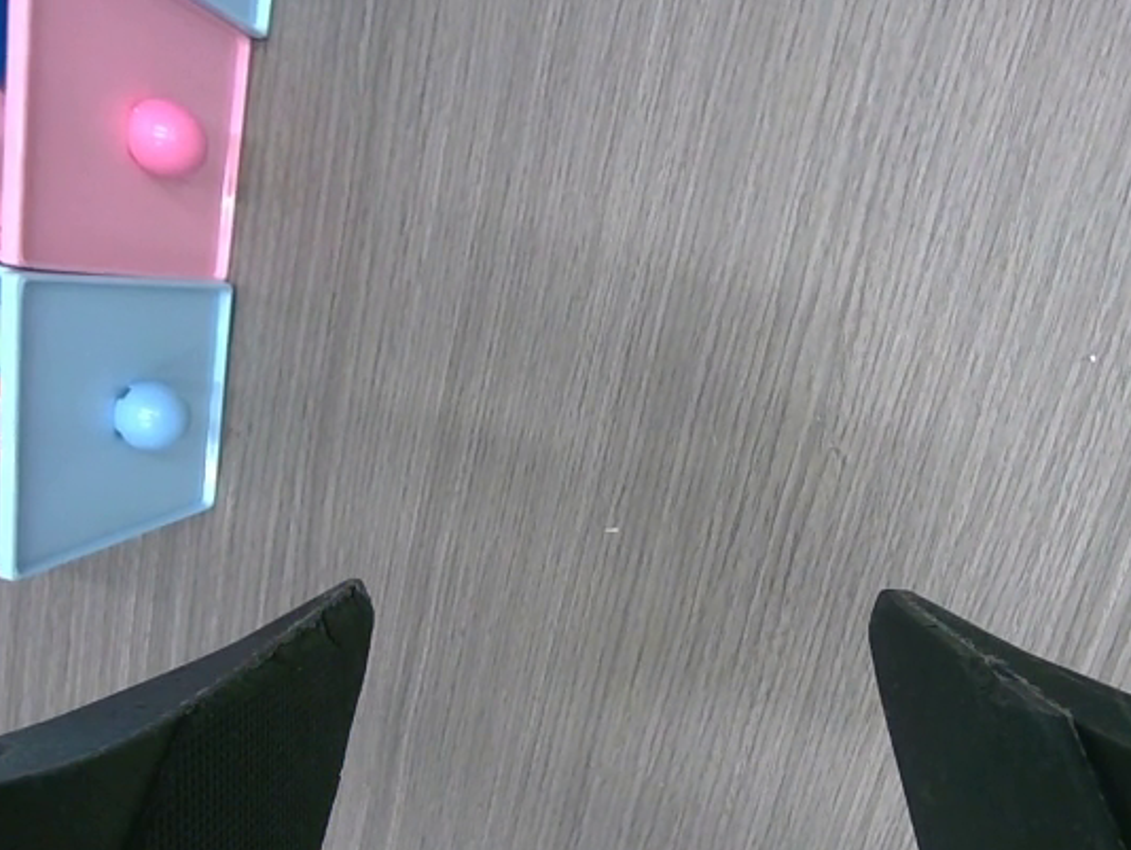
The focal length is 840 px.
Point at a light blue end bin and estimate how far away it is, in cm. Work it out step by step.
Location: (111, 374)
Edge pixels: (84, 554), (100, 279)
Size in the image = √((100 - 84)² + (554 - 279)²) = 275 px
Physical size ≈ 7.3 cm
Depth = focal length × physical size / size in the image = 840 × 7.3 / 275 = 22.3 cm
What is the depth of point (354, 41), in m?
0.240
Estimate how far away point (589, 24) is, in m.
0.230
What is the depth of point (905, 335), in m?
0.233
